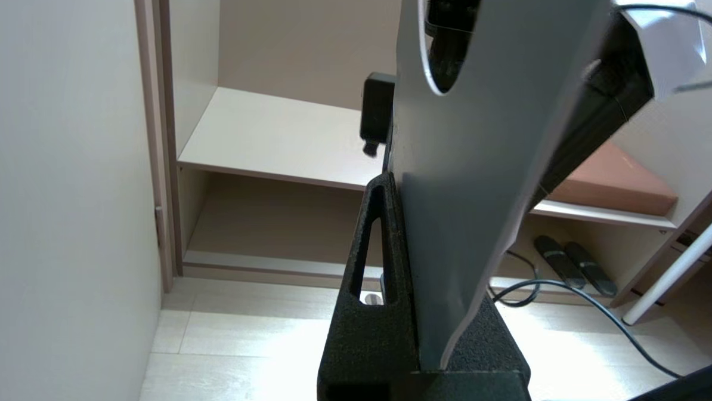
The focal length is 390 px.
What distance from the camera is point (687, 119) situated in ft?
4.199

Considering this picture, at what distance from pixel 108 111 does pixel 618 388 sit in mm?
1537

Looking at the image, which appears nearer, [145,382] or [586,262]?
[145,382]

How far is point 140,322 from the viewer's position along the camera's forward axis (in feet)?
2.816

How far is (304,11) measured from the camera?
46.27 inches

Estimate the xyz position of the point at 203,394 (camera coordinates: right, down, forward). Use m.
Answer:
(-0.363, 0.461, 0.918)

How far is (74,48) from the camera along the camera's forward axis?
49.4cm

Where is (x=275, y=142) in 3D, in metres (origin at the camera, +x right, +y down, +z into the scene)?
(-0.231, -0.167, 1.126)

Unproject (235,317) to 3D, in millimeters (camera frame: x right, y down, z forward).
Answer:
(-338, 331, 1092)

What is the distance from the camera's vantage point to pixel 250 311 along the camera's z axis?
1.118 metres

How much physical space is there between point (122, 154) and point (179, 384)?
1.879ft

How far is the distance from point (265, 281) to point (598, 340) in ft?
3.833

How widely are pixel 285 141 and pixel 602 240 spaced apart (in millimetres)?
1288

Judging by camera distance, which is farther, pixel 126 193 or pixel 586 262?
pixel 586 262

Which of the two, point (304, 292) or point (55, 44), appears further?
point (304, 292)

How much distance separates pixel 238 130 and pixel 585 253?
4.578 ft

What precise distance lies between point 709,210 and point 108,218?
1.678 meters

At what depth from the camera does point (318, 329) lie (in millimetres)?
1117

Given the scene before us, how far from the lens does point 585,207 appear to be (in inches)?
49.37

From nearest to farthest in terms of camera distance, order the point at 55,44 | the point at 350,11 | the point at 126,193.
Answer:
the point at 55,44
the point at 126,193
the point at 350,11

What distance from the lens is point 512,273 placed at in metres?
1.353

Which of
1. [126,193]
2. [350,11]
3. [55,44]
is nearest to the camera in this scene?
[55,44]

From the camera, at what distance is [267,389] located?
95.6cm
